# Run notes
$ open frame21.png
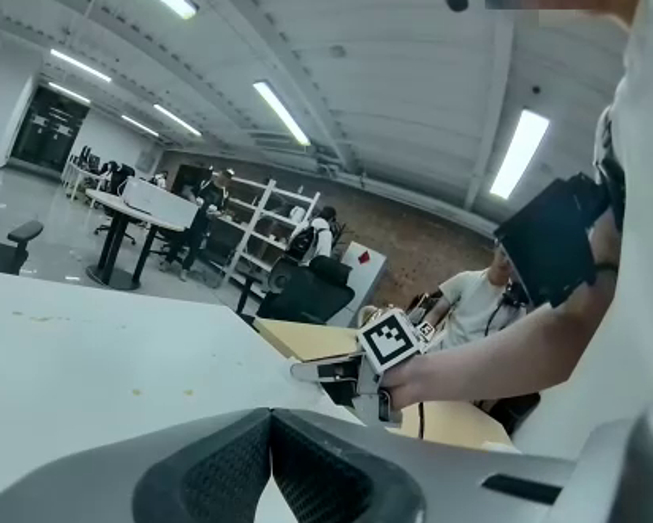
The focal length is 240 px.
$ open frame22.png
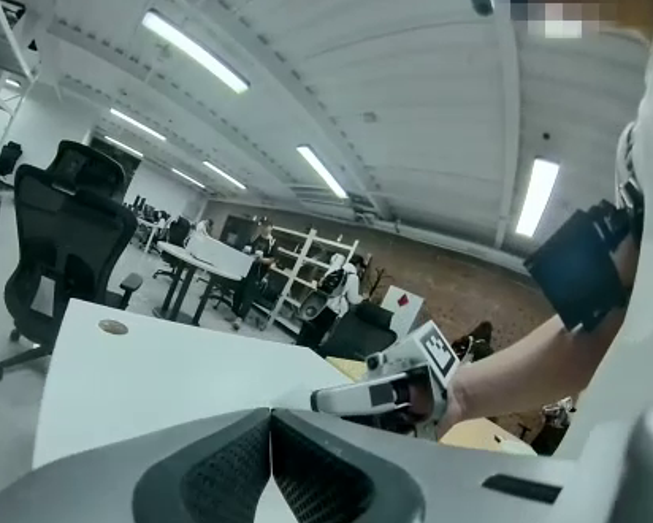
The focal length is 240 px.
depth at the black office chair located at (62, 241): 1.7ft
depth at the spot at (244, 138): 12.9ft
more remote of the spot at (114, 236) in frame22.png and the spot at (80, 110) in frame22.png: the spot at (80, 110) in frame22.png
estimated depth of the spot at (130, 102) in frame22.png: 10.7ft
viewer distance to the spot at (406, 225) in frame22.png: 13.7ft
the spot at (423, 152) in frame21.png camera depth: 9.9ft
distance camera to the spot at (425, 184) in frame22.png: 10.8ft
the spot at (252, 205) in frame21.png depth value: 13.9ft
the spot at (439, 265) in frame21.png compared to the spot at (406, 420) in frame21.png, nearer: the spot at (406, 420) in frame21.png
